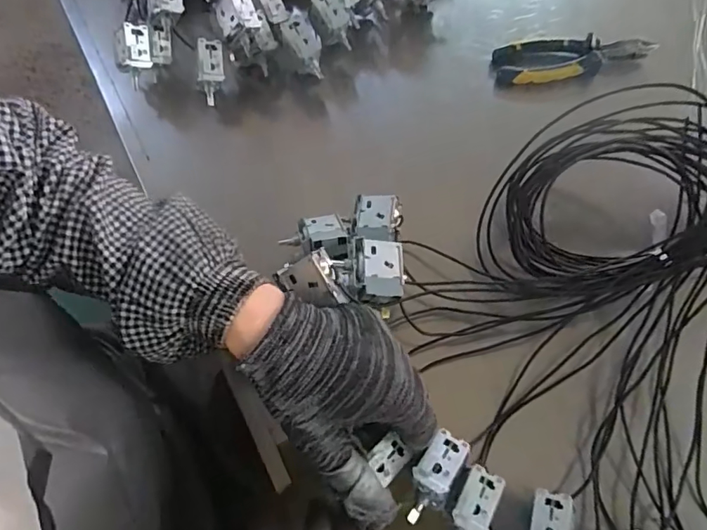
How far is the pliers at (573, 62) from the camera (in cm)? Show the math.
Edge pixels: (489, 66), (658, 46)
Actual size parallel to the image plane ≈ 16.9 cm
Apparent size = √((658 − 489)² + (66 − 46)²) = 170 px
Focal length ≈ 490 px
Depth = focal length × actual size / apparent size = 490 × 16.9 / 170 = 48.7 cm
